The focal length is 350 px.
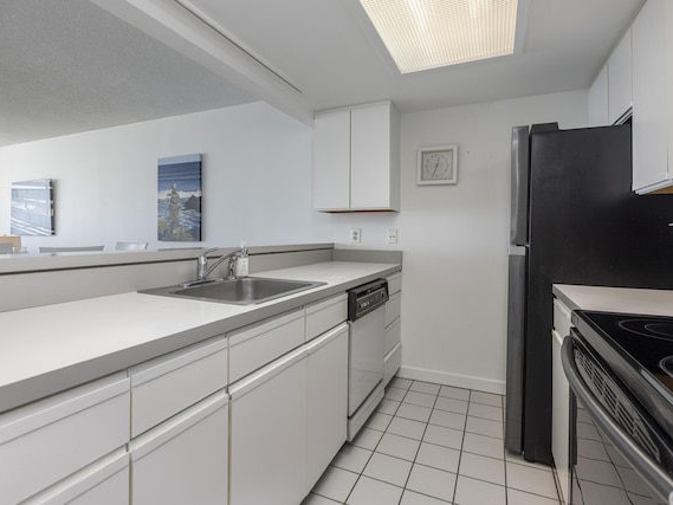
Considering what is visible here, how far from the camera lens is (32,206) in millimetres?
4439

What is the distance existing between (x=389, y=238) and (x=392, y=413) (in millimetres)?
1247

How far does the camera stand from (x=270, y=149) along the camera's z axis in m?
3.03

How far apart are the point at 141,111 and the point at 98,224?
1.44 meters

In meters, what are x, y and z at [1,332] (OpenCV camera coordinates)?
(-0.76, 0.18, 0.77)

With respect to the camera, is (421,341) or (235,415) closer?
(235,415)

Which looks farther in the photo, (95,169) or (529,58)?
(95,169)

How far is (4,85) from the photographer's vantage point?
280cm

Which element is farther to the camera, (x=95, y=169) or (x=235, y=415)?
(x=95, y=169)

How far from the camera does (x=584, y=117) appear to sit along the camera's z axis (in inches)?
89.5

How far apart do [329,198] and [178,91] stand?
5.06ft

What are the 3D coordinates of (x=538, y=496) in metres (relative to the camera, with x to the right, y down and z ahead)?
(0.85, 1.03, 1.49)

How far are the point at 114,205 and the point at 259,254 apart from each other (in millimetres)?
2691

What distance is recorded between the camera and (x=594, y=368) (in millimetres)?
862

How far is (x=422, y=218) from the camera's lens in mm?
2654

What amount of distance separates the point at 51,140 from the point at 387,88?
449 centimetres

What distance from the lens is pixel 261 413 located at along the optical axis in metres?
1.07

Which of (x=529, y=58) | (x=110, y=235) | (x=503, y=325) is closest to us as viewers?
(x=529, y=58)

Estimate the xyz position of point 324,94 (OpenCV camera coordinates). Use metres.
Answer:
(-0.08, -1.08, 2.36)

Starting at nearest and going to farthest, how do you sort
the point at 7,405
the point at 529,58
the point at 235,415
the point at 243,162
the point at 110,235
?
1. the point at 7,405
2. the point at 235,415
3. the point at 529,58
4. the point at 243,162
5. the point at 110,235

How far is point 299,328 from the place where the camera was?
128 cm

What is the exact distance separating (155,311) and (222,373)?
0.93 feet

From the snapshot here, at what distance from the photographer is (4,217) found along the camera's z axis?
4.85m
